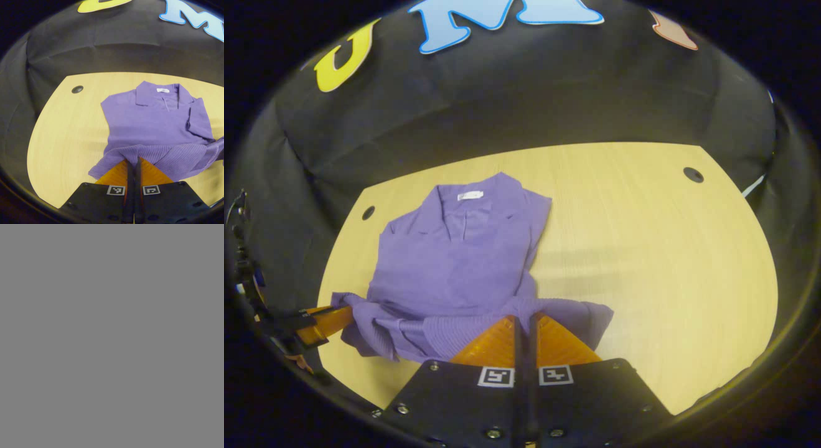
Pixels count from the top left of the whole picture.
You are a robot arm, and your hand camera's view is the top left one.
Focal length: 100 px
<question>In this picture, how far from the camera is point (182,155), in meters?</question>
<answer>Roughly 0.113 meters.</answer>
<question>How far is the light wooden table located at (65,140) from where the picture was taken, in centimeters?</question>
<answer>Roughly 29.1 centimeters.</answer>
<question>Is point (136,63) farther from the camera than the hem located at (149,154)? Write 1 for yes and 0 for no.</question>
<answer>1</answer>
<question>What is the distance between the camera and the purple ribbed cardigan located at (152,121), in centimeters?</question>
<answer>Roughly 27.0 centimeters.</answer>
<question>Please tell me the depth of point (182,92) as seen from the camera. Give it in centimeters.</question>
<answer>Roughly 33.6 centimeters.</answer>
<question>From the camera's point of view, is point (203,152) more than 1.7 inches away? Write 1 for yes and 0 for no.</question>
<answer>1</answer>
